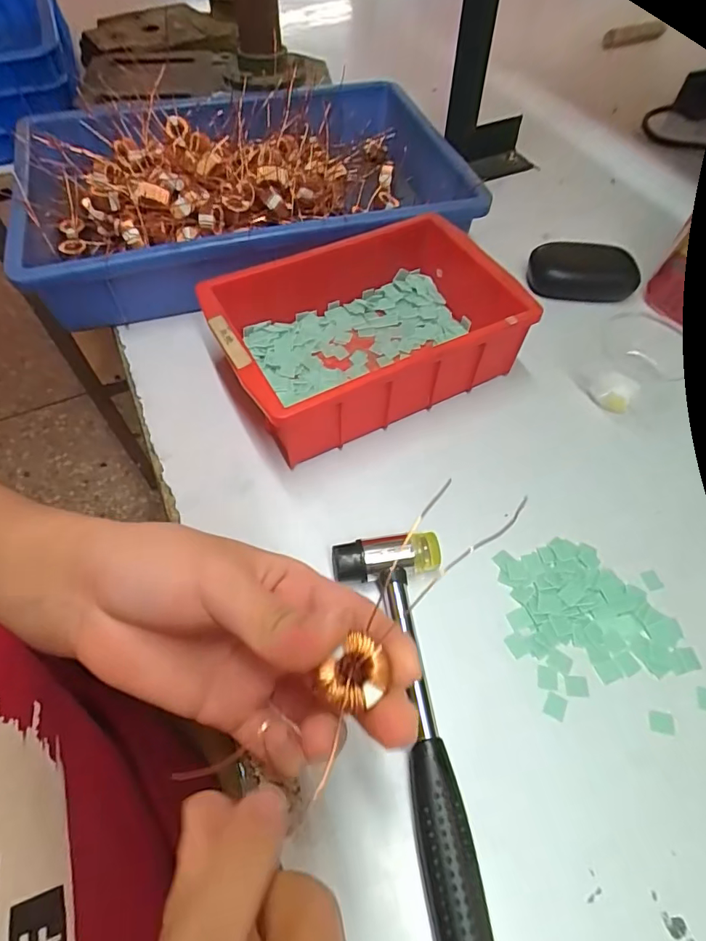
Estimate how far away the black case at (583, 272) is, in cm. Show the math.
Edge pixels: (526, 269), (640, 278)
Real size ≈ 9.8 cm
Size in pixels = √((640 − 526)² + (278 − 269)²) = 114 px
Focal length ≈ 490 px
Distance = focal length × real size / size in pixels = 490 × 9.8 / 114 = 42.1 cm
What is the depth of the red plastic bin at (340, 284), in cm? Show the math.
Edge pixels: (237, 382), (502, 266)
Real size ≈ 20.4 cm
Size in pixels = √((502 − 237)² + (382 − 266)²) = 289 px
Distance = focal length × real size / size in pixels = 490 × 20.4 / 289 = 34.6 cm
